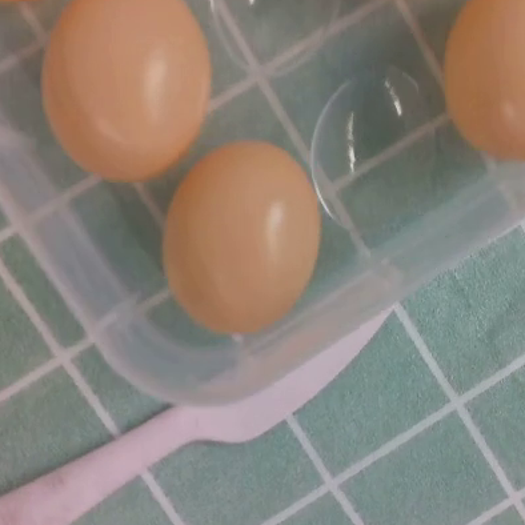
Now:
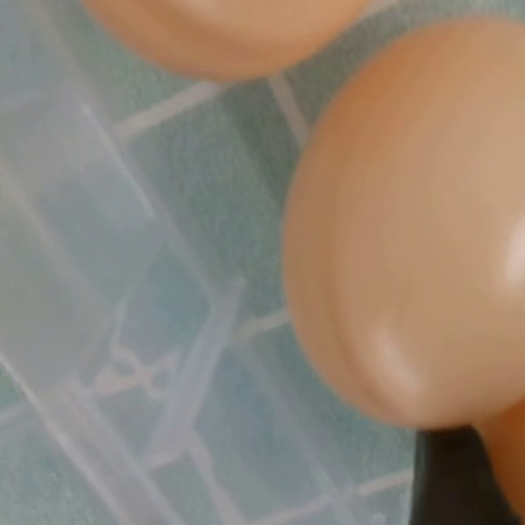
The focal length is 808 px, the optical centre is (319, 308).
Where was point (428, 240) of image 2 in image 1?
[118, 67]
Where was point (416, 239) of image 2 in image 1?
[112, 67]
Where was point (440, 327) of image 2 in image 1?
[131, 107]
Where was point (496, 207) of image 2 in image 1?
[146, 50]
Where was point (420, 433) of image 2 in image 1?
on the gripper
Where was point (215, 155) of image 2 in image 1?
[26, 96]
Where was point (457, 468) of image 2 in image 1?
on the gripper
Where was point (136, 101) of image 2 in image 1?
out of view
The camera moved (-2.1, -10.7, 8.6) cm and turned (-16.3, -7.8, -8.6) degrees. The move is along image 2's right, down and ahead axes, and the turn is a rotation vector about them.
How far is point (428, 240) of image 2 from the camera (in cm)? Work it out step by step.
In image 1: (118, 67)
Lens distortion: small
Corrected for the turn = (118, 67) rotated by (16.3, 7.8, 8.6) degrees = (273, -229)
Disparity in y = -229 - 240 = -469 px
Pixels from centre = -229 - 308 = -537 px
Depth = (focal length * move down - pixels from centre * move ahead) / disparity = (808 * (-10.7) - (-537) * 8.6) / (-469) = (-8645.6 - (-4618.2)) / (-469) = -4027.4 / (-469) = 8.6 cm
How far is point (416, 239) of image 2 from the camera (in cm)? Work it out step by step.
In image 1: (112, 67)
Lens distortion: small
Corrected for the turn = (112, 67) rotated by (16.3, 7.8, 8.6) degrees = (266, -229)
Disparity in y = -229 - 239 = -468 px
Pixels from centre = -229 - 308 = -537 px
Depth = (focal length * move down - pixels from centre * move ahead) / disparity = (808 * (-10.7) - (-537) * 8.6) / (-468) = (-8645.6 - (-4618.2)) / (-468) = -4027.4 / (-468) = 8.6 cm
